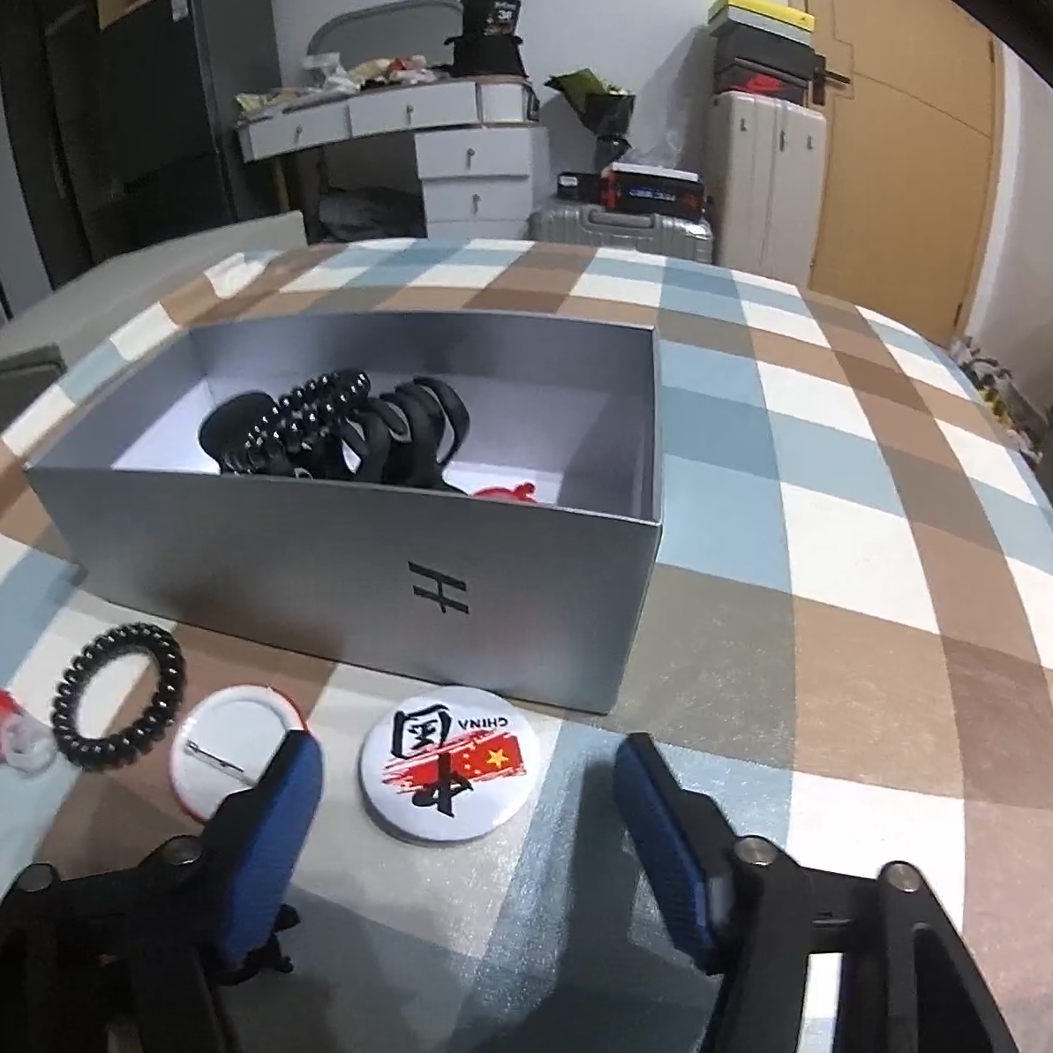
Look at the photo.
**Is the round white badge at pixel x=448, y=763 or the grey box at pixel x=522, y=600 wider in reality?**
grey box

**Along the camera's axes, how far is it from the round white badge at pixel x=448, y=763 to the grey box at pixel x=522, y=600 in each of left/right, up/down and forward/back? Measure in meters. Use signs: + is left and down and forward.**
[-0.016, -0.038, -0.014]

